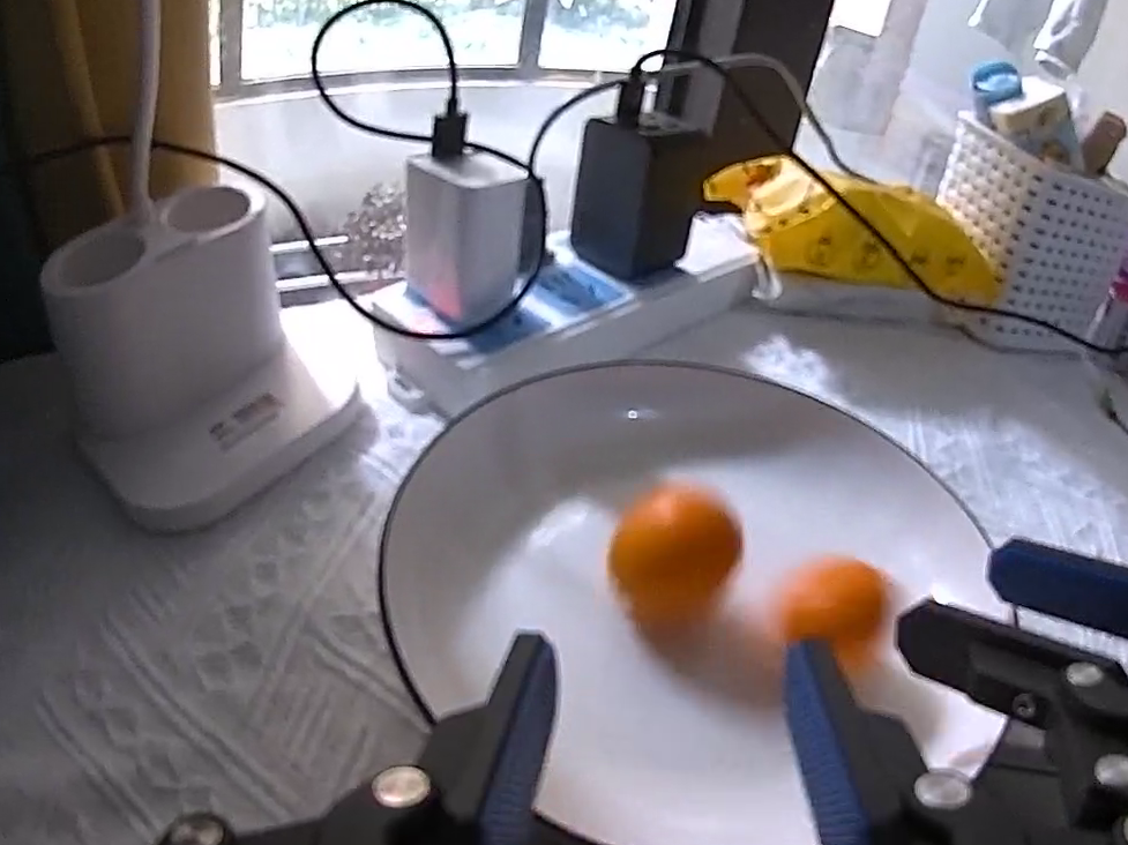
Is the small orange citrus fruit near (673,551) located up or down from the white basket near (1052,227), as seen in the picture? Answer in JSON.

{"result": "down"}

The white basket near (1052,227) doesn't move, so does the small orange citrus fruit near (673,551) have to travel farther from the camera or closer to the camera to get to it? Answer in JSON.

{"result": "farther"}

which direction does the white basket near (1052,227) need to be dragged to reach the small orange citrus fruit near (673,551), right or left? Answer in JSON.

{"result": "left"}

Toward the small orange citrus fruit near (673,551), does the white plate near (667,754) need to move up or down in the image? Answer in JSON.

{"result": "up"}

